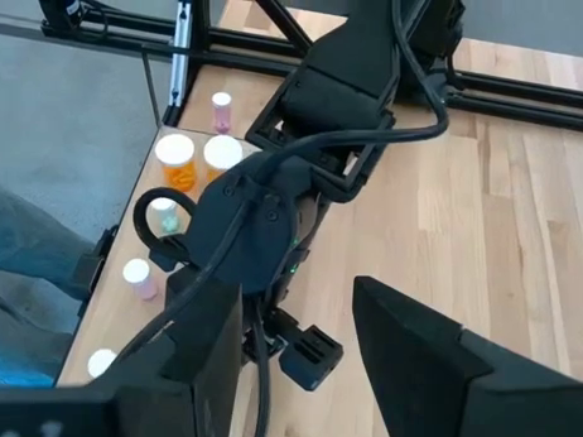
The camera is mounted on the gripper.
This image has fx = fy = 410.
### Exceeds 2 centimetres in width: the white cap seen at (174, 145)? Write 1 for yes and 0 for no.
1

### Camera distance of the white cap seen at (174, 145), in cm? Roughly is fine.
Depth: 49 centimetres.

